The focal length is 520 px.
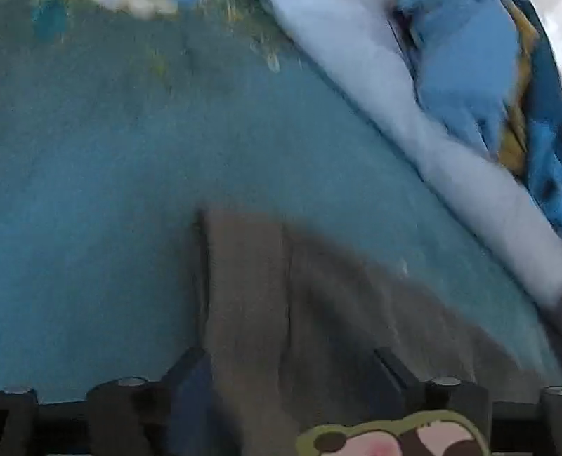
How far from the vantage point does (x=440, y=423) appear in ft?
0.221

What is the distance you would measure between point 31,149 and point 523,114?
0.547 meters

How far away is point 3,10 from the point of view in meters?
0.267

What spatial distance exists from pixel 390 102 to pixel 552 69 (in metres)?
0.239

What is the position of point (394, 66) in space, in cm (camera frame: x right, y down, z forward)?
(11.7, -16.7, 51.6)

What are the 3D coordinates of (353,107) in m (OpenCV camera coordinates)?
(0.075, -0.124, 0.528)

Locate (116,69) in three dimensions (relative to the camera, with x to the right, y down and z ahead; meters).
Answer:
(-0.104, -0.099, 0.309)

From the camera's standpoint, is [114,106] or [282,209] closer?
[114,106]

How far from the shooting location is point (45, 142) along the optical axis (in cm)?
23.6

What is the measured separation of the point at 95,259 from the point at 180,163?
0.321 ft

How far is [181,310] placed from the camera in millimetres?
234

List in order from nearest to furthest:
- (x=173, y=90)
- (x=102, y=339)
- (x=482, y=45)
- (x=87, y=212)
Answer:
(x=102, y=339) → (x=87, y=212) → (x=173, y=90) → (x=482, y=45)

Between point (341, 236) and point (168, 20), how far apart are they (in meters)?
0.218

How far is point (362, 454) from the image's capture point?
64 millimetres

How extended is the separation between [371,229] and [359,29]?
23.6 centimetres

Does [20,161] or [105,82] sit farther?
[105,82]

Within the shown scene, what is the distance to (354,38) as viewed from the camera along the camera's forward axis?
1.680 ft

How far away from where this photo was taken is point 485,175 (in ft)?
1.735

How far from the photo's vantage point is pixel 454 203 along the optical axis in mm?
535

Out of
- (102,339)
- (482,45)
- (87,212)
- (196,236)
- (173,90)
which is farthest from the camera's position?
(482,45)

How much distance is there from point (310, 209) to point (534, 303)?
352mm

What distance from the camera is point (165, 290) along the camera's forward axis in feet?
0.772

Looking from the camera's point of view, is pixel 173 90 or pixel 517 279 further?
pixel 517 279
